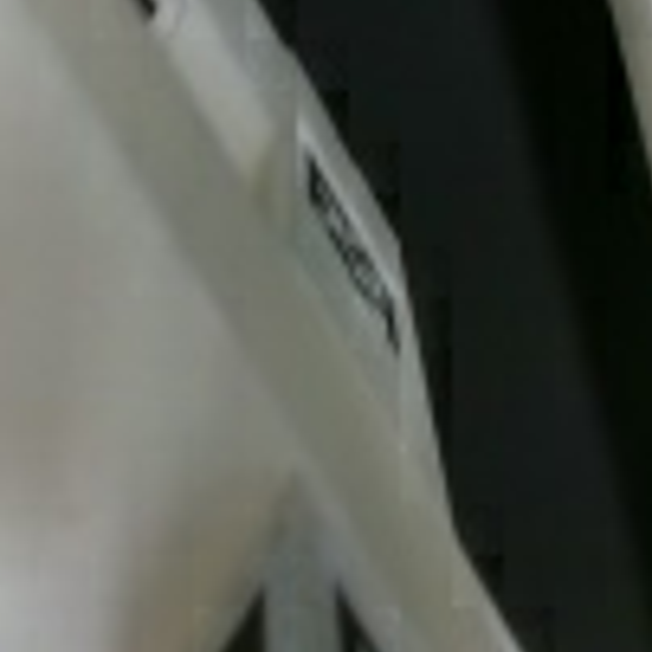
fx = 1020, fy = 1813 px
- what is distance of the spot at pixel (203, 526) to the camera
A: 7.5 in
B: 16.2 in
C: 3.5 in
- C
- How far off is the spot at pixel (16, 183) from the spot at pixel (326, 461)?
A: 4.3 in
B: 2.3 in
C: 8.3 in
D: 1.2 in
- D
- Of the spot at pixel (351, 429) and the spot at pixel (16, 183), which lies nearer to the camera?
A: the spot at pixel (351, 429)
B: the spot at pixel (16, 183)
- B
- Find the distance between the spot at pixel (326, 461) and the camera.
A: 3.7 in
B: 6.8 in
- A
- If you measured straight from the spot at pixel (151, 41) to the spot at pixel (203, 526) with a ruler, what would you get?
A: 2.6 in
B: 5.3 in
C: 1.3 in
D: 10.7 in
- C
